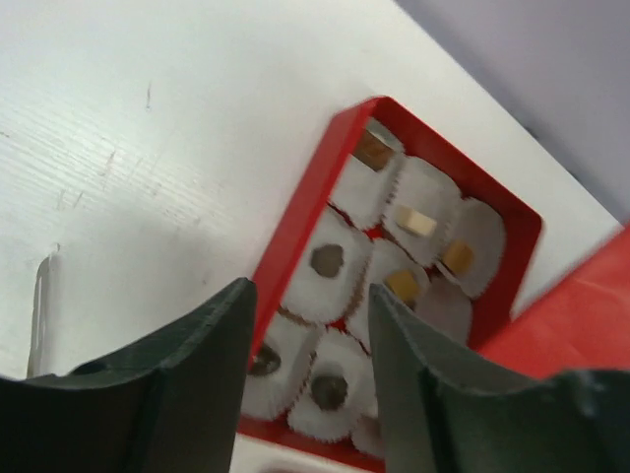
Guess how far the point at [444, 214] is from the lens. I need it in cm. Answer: 37.7 centimetres.
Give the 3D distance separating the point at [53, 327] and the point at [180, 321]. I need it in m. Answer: 0.225 metres.
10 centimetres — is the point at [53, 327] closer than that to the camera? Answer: No.
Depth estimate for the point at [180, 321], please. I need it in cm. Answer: 10.4 centimetres.
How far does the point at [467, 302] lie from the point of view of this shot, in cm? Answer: 39.3 centimetres.
